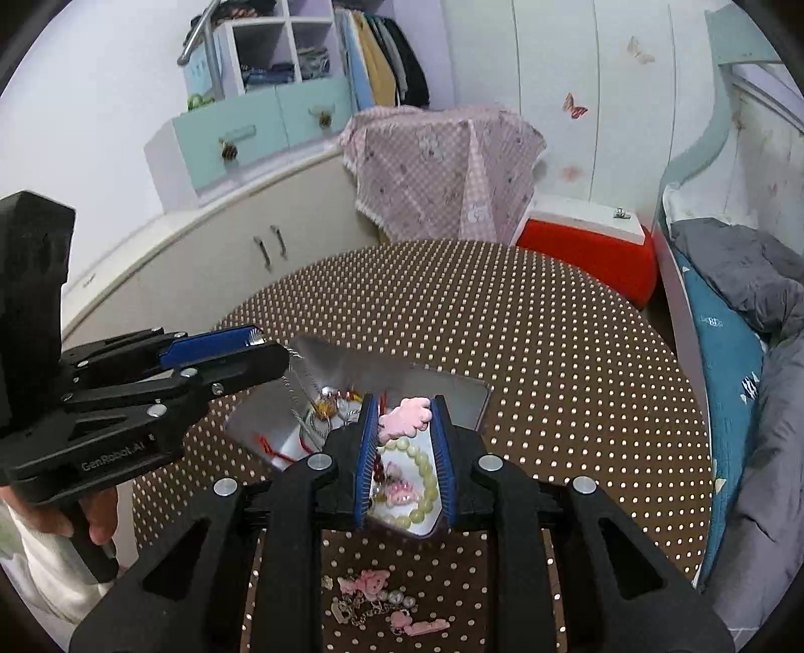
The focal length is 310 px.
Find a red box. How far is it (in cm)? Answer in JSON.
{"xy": [588, 246], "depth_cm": 112.8}
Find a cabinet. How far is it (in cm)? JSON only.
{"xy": [200, 261], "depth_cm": 65.7}
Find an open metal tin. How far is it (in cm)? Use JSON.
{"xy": [479, 396], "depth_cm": 17.4}
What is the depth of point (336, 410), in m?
0.243
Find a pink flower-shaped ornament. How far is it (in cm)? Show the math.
Position in the image: (407, 419)
Edges: (400, 402), (408, 437)
Size in pixels = sqrt((408 - 400)^2 + (437 - 402)^2) = 36 px
True size: about 1.4 cm
Depth = focal length * true size / size in pixels = 310 * 1.4 / 36 = 12.1 cm
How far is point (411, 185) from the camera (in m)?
0.988
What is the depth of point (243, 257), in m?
0.768
